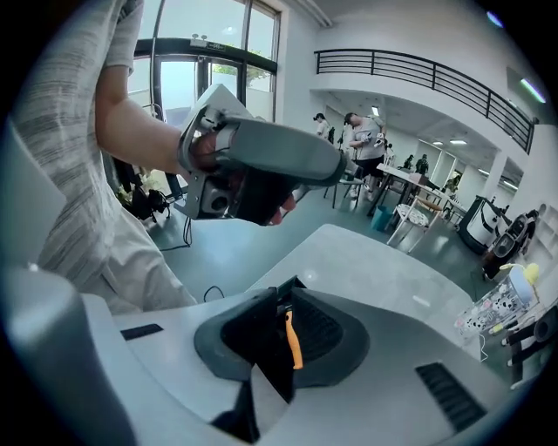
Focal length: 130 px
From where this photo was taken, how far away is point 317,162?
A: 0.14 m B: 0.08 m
B: 0.08 m
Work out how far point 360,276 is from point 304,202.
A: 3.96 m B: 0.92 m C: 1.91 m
C: 1.91 m
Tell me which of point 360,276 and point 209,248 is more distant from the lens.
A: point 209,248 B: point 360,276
A: point 209,248
